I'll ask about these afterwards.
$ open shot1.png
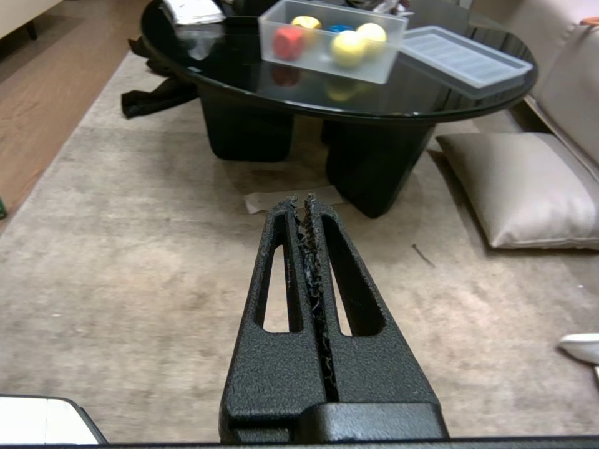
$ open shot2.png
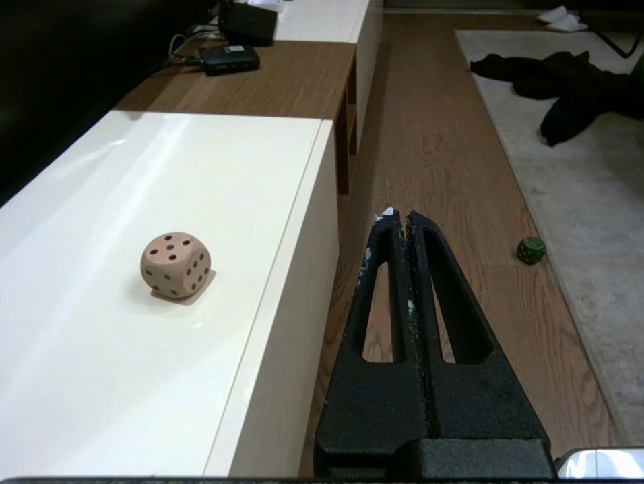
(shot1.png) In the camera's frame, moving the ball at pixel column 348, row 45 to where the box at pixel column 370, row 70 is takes 4 centimetres to the right, 4 centimetres down and 1 centimetre forward.
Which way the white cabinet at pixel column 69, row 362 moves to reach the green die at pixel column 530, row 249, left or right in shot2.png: right.
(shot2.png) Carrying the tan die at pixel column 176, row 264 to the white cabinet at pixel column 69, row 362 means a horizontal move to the left in the frame.
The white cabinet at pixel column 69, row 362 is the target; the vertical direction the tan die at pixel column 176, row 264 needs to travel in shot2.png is down.
